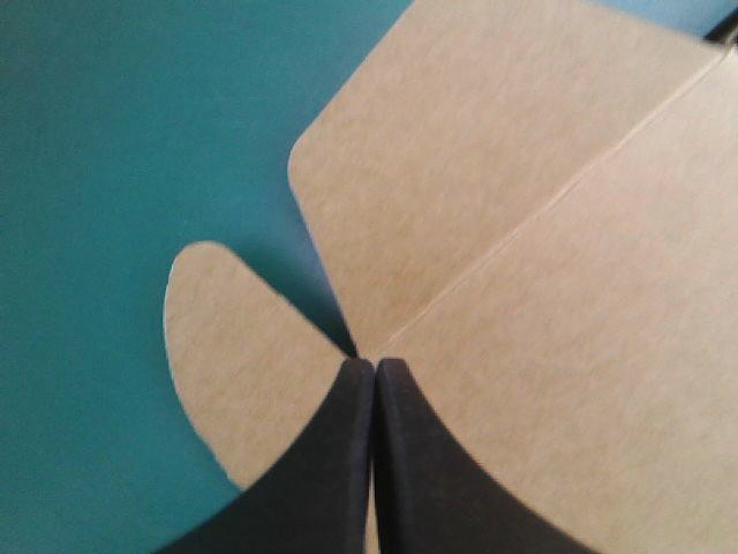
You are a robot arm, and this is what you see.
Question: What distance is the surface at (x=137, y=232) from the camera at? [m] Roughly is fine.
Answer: 0.30 m

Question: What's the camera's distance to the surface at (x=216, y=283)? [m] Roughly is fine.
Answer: 0.29 m

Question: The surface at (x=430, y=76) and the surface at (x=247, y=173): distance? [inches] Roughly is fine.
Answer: 4 in

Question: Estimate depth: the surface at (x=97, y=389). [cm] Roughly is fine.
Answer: 31 cm

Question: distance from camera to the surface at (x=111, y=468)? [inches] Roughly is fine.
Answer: 12 in

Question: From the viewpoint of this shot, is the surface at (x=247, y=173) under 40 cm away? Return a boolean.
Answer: True

